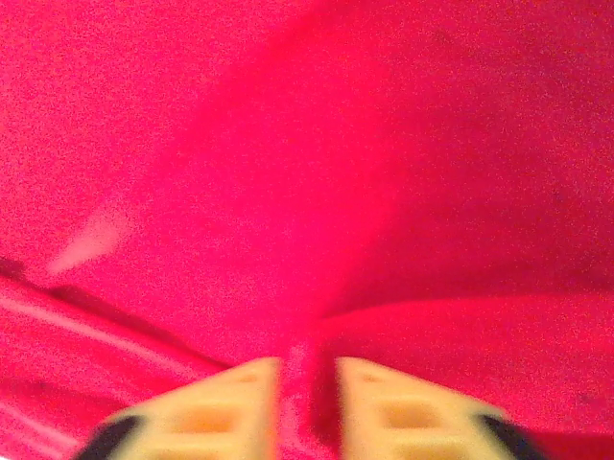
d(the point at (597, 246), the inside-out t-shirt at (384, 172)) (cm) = 7.4
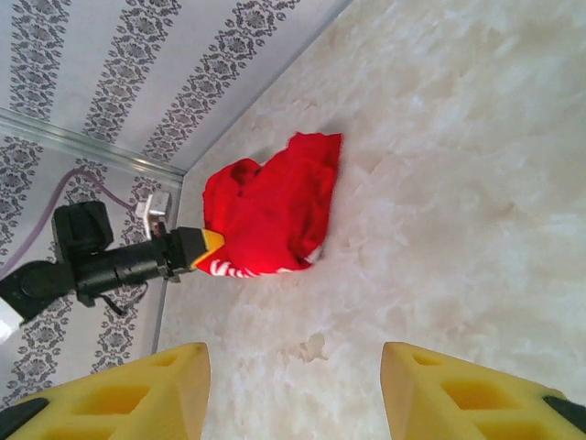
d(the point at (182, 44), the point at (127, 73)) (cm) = 13.7
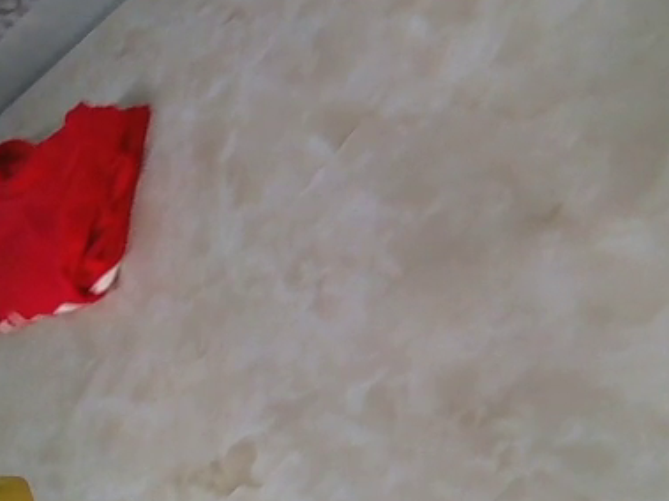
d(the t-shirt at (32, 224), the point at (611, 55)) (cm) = 43.2
